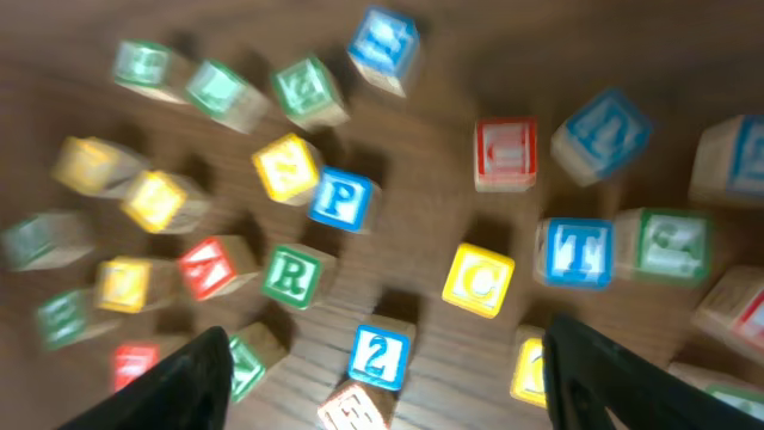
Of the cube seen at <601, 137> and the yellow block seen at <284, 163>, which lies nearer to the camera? the cube
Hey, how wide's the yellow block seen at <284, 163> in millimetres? 32 millimetres
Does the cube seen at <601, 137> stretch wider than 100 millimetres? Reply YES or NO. NO
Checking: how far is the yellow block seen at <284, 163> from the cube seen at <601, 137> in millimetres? 169 millimetres
